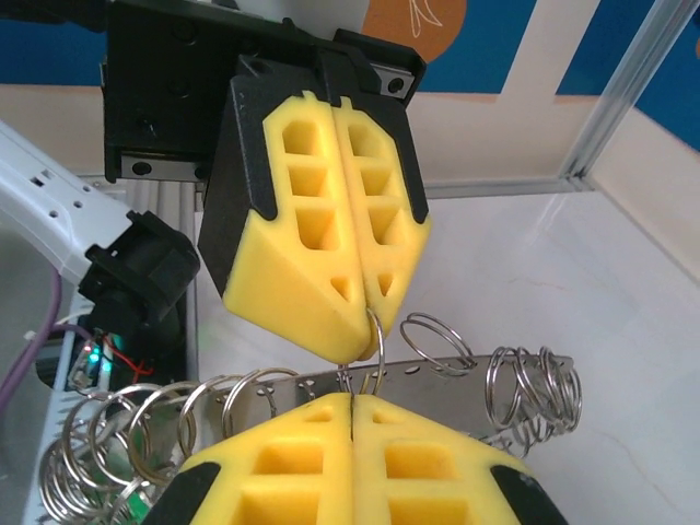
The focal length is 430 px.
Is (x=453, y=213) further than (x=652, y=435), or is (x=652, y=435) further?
(x=453, y=213)

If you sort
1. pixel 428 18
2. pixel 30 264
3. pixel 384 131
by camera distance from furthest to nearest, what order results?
pixel 428 18 > pixel 30 264 > pixel 384 131

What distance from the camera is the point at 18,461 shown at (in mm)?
352

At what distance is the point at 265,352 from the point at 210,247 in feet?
1.151

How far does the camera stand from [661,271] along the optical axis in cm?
64.2

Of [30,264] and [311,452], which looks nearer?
[311,452]

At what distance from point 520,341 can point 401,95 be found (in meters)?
0.431

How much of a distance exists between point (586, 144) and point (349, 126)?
860mm

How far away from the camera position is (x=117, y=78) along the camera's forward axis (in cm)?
10.7

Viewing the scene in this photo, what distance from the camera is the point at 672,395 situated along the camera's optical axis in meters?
0.488

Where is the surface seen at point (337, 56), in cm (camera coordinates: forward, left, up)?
(11.9, 0.3, 5.8)

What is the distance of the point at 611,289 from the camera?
599 millimetres

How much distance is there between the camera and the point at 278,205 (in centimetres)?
9.3

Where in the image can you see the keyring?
[378,335]

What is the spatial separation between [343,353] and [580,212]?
29.33 inches

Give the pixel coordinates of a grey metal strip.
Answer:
(461, 370)

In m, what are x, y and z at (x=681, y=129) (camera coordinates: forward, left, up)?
(0.671, -0.527, 0.210)

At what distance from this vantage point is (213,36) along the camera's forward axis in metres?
0.106

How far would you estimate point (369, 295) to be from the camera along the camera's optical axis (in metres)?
0.098
